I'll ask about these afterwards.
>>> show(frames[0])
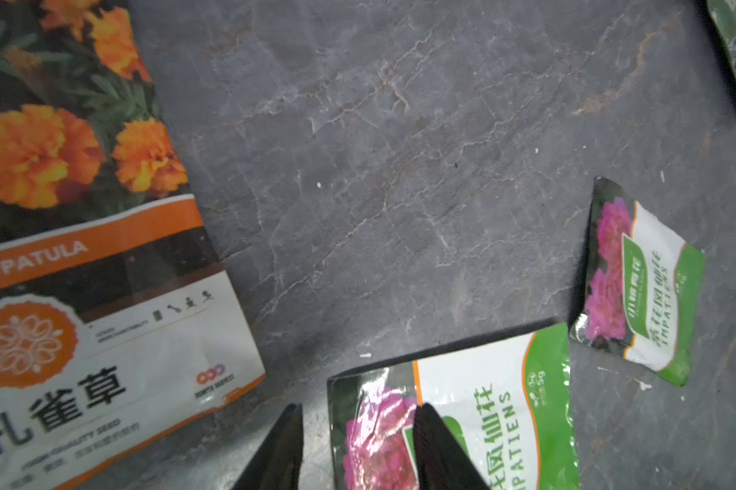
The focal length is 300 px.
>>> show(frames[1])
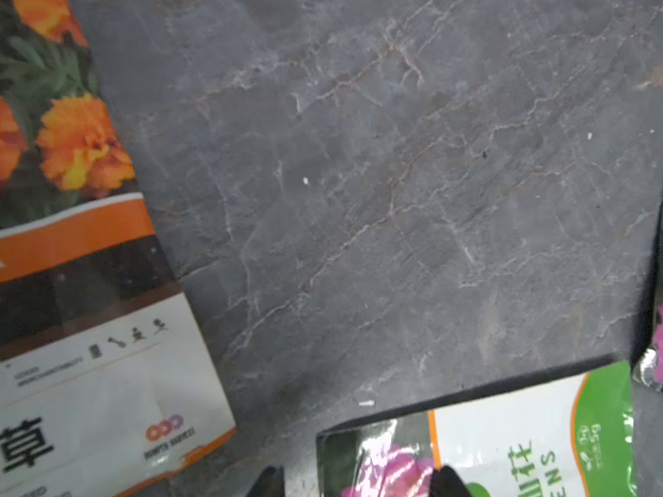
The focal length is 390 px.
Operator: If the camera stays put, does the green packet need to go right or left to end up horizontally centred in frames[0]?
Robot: left
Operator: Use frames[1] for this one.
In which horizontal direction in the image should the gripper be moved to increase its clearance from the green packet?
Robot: left
